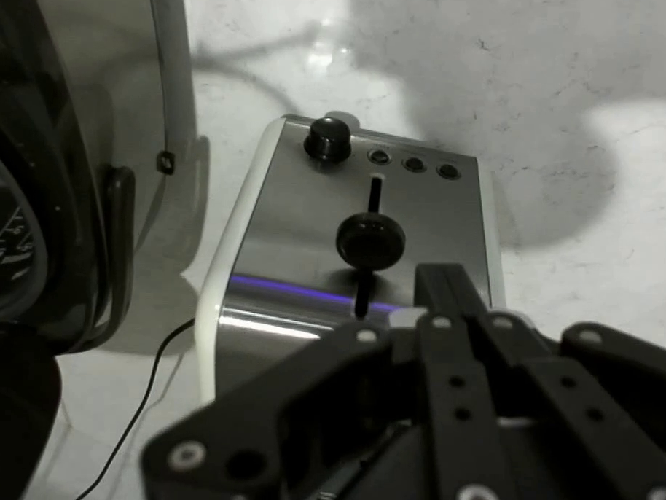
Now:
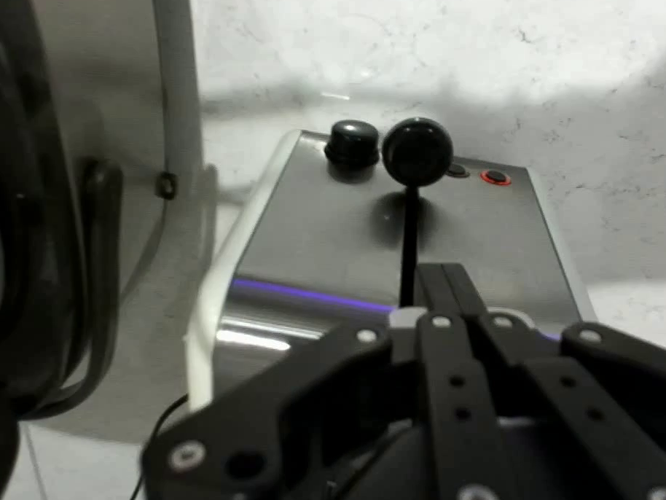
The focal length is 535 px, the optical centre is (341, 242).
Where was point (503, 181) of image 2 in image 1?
[455, 175]
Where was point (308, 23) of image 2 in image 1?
[291, 23]
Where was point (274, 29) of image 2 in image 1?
[260, 26]
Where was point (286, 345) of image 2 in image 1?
[271, 328]
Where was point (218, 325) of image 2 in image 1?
[220, 312]
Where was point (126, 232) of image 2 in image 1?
[136, 212]
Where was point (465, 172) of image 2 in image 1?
[423, 166]
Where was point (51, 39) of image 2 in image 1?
[78, 89]
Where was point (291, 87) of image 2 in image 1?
[276, 76]
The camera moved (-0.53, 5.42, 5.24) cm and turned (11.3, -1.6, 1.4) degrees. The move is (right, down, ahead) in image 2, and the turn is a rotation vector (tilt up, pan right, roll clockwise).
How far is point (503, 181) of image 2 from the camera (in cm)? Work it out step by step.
Match in image 1: (455, 175)
Lens distortion: small
With the camera's turn undone = (455, 175) rotated by (-11.3, 1.6, -1.4) degrees = (470, 278)
Parallax in y = 278 − 181 = 97 px
Pixels from centre = 278 − 242 = 36 px
Depth = (focal length × move down − pixels from centre × move ahead) / parallax = (535 × 5.42 − 36 × 5.24) / 97 = (2899.7 − 188.64) / 97 = 2711.06 / 97 = 27.9 cm
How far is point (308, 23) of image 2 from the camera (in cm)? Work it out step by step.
Match in image 1: (291, 23)
Lens distortion: small
With the camera's turn undone = (291, 23) rotated by (-11.3, 1.6, -1.4) degrees = (305, 140)
Parallax in y = 140 − 23 = 117 px
Pixels from centre = 140 − 242 = -102 px
Depth = (focal length × move down − pixels from centre × move ahead) / parallax = (535 × 5.42 − (-102) × 5.24) / 117 = (2899.7 − (-534.48)) / 117 = 3434.18 / 117 = 29.4 cm
